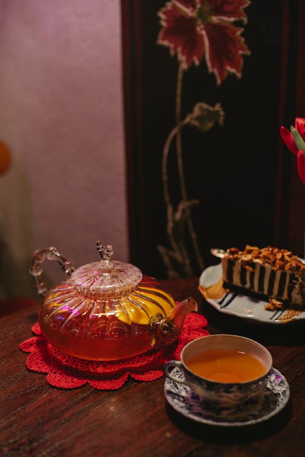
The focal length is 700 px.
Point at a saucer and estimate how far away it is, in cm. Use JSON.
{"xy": [232, 414], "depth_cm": 77.5}
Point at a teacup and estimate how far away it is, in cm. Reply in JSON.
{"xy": [218, 378], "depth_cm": 78.9}
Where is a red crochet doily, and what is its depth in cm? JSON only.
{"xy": [105, 371], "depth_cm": 87.5}
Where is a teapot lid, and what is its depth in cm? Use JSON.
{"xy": [106, 275], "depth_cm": 92.2}
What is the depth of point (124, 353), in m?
0.875
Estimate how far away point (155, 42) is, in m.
1.329
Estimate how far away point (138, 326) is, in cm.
88.1
